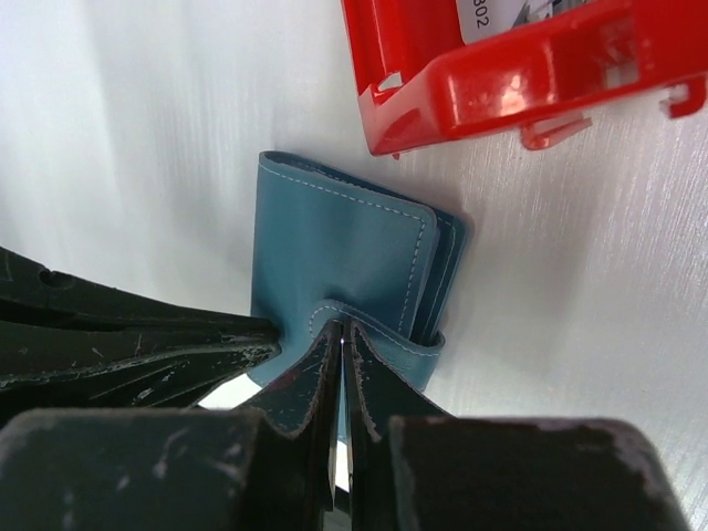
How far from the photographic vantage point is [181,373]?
0.527 ft

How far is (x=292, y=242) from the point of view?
0.523 ft

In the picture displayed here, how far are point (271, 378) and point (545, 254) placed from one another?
0.408 feet

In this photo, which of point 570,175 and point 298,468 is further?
point 570,175

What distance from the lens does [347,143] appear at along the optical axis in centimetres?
15.0

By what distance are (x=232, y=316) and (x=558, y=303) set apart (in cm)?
11.4

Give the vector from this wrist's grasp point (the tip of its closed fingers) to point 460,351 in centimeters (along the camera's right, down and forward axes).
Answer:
(4.1, 0.8, 0.2)

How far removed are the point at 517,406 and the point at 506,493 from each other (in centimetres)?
12.7

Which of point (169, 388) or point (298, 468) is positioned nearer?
point (298, 468)

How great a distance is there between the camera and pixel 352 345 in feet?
0.381

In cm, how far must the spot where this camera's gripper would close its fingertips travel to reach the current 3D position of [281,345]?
4.2

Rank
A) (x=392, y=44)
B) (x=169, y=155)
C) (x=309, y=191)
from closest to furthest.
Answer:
1. (x=392, y=44)
2. (x=309, y=191)
3. (x=169, y=155)

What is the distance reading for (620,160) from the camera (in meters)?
0.109

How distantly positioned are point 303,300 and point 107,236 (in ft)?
0.532

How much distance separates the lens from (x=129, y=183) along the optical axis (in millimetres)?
230

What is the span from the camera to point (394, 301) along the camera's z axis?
5.72 inches

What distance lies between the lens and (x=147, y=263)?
0.801 ft

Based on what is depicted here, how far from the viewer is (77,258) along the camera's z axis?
289 mm

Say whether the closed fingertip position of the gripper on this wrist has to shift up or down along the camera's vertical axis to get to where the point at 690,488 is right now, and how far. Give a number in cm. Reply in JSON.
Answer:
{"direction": "down", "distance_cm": 4.3}

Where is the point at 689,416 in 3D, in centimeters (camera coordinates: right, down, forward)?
(9.2, 4.0, 11.8)

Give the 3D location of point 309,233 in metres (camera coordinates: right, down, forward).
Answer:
(-0.016, -0.012, 0.154)

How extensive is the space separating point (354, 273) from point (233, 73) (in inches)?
3.67

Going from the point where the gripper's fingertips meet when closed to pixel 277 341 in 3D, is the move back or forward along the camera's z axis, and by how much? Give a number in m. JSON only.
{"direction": "forward", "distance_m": 0.028}

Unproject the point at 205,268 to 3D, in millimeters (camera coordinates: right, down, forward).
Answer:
(-74, 0, 216)

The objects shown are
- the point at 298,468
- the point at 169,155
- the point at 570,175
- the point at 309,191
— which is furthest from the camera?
the point at 169,155

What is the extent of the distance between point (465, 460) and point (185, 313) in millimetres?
142

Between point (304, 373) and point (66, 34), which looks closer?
point (304, 373)
